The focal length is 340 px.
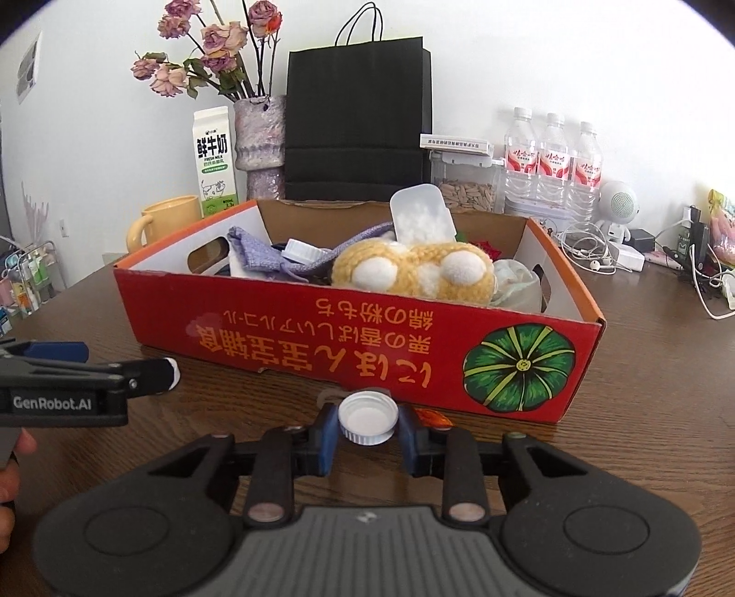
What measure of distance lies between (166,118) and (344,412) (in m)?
0.975

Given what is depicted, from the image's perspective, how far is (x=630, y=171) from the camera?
457mm

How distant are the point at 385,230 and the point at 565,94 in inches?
20.32

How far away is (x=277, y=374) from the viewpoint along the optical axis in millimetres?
218

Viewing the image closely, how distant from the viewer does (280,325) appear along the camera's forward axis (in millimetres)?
186

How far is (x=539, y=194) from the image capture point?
51.1 cm

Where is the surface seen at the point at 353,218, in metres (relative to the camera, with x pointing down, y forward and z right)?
(-0.128, 0.374, -0.018)

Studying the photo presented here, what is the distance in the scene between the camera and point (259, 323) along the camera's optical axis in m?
0.190

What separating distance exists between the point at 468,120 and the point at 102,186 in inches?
47.18

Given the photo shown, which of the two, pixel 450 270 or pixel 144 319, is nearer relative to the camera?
pixel 450 270

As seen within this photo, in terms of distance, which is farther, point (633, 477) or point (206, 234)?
point (206, 234)

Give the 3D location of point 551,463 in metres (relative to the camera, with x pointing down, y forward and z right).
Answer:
(0.033, 0.073, 0.047)

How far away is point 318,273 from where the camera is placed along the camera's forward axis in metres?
0.236

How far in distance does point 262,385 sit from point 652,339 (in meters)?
0.359

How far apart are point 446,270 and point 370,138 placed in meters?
0.426

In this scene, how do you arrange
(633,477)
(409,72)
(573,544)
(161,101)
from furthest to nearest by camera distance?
(161,101) → (409,72) → (633,477) → (573,544)

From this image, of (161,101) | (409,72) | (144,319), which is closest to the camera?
(144,319)

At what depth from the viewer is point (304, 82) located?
478 mm

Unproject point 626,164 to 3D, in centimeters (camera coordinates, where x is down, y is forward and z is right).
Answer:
(-32.0, 45.5, 49.4)

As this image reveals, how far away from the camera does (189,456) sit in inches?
2.96

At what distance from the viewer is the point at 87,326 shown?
27.6 cm

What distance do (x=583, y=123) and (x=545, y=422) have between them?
1.863 ft

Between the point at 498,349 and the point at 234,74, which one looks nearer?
the point at 498,349
